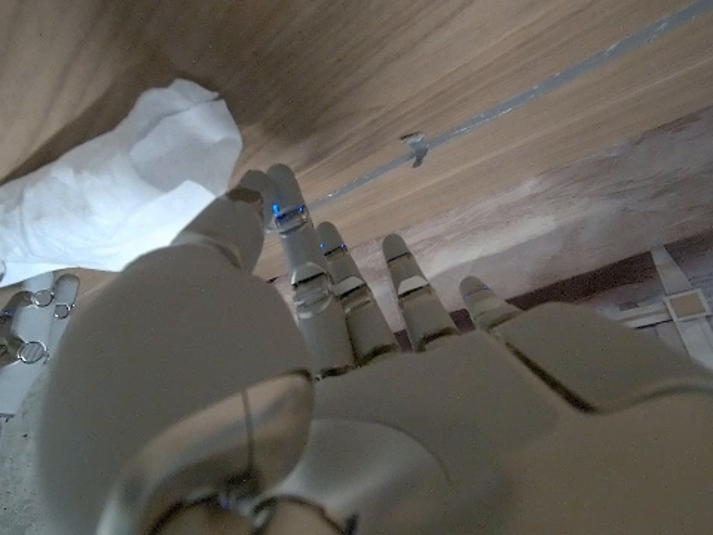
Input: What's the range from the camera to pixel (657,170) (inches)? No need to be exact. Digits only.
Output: 16
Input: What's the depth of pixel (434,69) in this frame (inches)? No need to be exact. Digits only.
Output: 6
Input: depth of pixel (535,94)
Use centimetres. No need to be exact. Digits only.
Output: 22
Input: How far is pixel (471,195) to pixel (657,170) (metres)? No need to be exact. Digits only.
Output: 0.19
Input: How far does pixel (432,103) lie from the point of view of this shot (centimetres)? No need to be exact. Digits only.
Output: 19
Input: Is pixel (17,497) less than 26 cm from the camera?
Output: no
